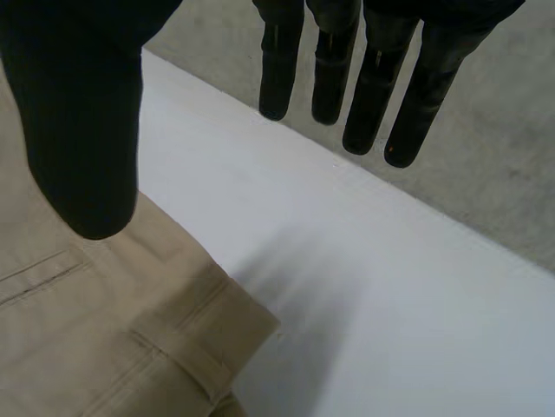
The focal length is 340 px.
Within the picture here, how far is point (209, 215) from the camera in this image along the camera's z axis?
418 mm

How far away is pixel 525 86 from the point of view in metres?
0.470

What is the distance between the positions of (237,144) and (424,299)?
345 millimetres

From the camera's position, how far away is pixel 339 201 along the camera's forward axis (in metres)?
0.507

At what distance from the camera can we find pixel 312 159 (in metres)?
0.574

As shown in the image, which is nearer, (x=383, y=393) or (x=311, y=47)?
(x=383, y=393)

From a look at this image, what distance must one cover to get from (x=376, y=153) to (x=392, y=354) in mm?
342

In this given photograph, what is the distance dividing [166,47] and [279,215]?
504mm

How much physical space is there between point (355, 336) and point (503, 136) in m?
0.374

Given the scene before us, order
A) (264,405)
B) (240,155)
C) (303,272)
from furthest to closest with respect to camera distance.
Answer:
1. (240,155)
2. (303,272)
3. (264,405)

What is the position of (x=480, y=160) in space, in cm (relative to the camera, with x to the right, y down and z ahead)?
(31.9, -7.0, 52.5)

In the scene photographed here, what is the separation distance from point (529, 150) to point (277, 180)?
36.9cm

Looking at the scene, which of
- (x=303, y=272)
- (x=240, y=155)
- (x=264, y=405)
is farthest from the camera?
(x=240, y=155)

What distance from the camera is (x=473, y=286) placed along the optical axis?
461 millimetres

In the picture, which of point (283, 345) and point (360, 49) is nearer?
point (283, 345)

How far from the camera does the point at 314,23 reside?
577 mm

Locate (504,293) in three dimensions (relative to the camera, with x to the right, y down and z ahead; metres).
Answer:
(0.316, 0.120, 0.465)

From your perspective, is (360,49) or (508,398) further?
(360,49)

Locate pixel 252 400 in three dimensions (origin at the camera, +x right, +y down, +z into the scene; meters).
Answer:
(-0.019, 0.172, 0.301)

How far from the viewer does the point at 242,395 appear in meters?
0.301

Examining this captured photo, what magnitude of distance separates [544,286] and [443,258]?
15.8 cm

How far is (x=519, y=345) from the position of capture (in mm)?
413

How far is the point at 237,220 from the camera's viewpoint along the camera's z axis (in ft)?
1.401
